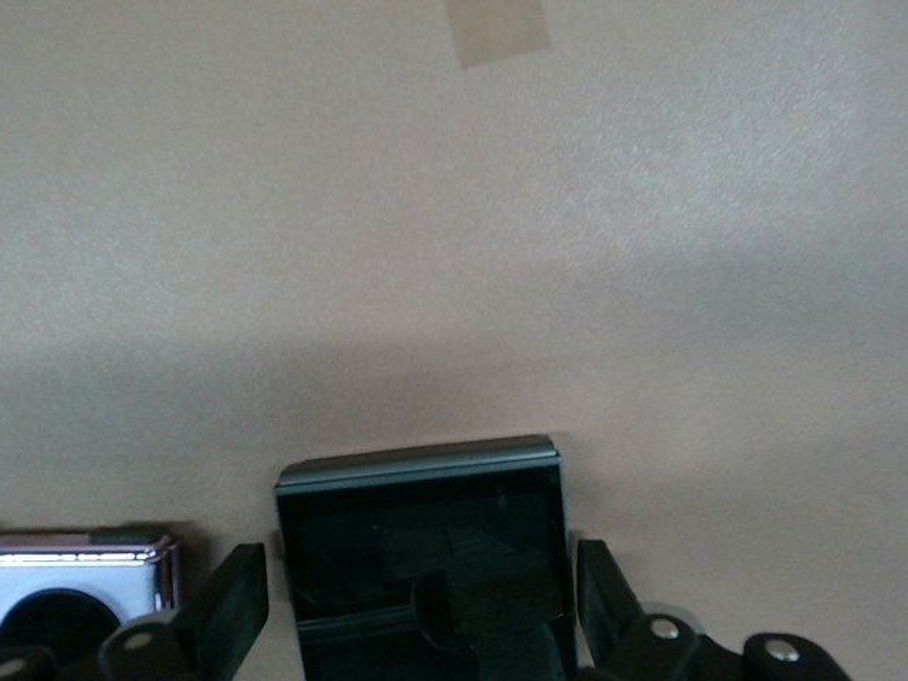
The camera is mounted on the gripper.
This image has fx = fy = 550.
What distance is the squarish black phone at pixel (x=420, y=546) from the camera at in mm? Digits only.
138
